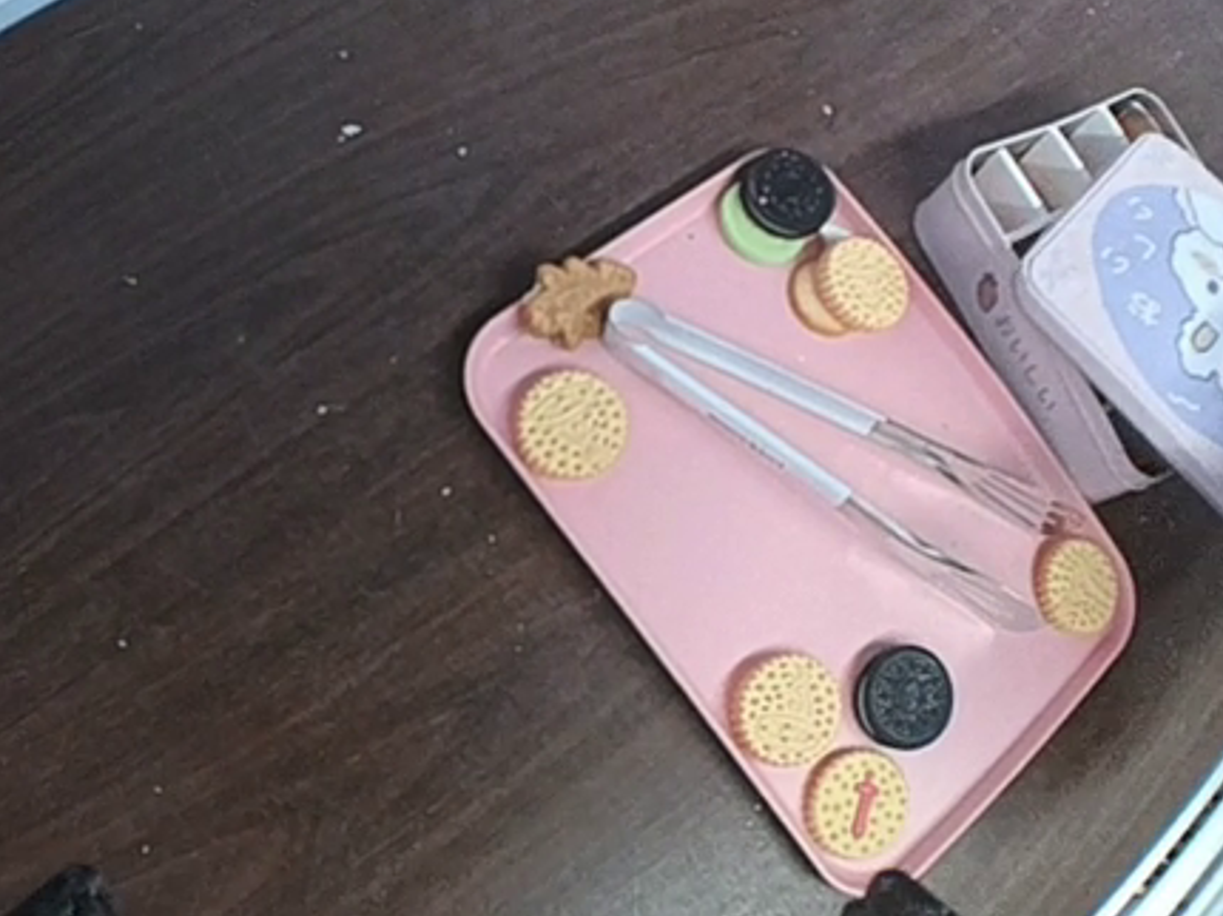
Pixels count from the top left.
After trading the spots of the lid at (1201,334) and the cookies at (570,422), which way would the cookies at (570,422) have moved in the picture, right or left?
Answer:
Right
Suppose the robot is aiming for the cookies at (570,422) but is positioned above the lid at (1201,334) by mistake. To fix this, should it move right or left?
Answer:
Left
